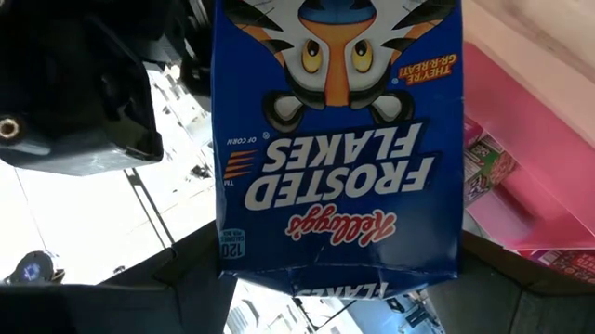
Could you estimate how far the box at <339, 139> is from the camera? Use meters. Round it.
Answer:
about 0.08 meters
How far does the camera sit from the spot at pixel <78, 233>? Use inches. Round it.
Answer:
about 101 inches
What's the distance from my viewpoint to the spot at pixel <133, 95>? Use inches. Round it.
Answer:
about 5 inches
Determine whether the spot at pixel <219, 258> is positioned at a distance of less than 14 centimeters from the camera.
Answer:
yes
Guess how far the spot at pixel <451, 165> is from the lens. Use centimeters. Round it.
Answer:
about 8 centimeters
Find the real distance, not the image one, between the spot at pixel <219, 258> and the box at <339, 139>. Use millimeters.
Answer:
about 45 millimeters
